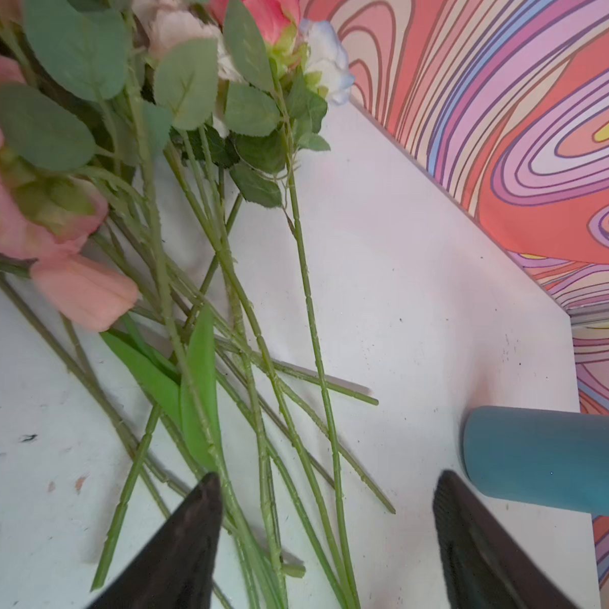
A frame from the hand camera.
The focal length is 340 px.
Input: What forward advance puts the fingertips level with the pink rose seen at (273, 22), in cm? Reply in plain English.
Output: About 25.8 cm, forward only.
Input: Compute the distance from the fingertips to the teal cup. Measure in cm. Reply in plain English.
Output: Estimated at 34.5 cm.
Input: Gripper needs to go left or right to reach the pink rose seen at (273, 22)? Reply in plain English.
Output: Looks like left.
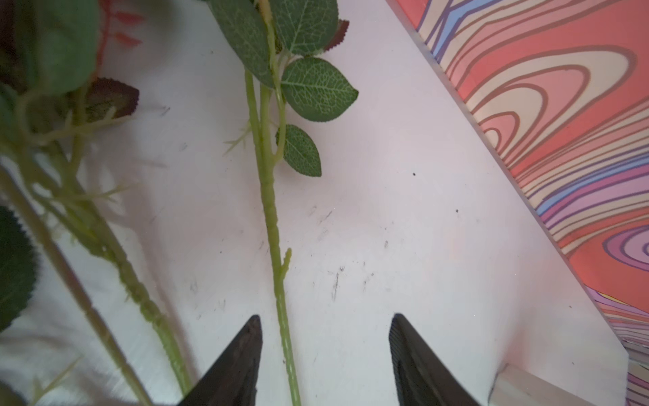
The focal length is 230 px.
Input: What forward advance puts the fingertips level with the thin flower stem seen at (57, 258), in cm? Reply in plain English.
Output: About 1.1 cm, forward only.
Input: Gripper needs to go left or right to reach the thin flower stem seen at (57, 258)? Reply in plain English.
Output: Looks like left.
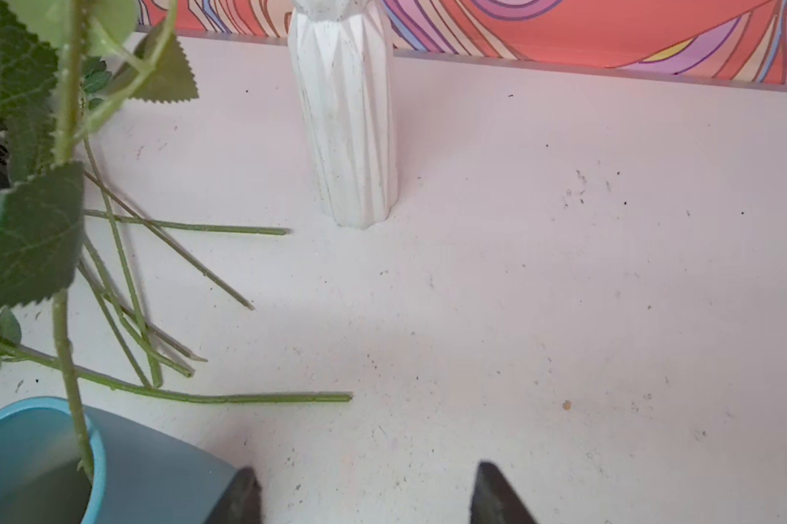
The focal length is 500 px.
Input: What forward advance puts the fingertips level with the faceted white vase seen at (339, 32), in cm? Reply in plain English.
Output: About 30.4 cm, forward only.
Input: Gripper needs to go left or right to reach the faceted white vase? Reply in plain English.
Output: Looks like left.
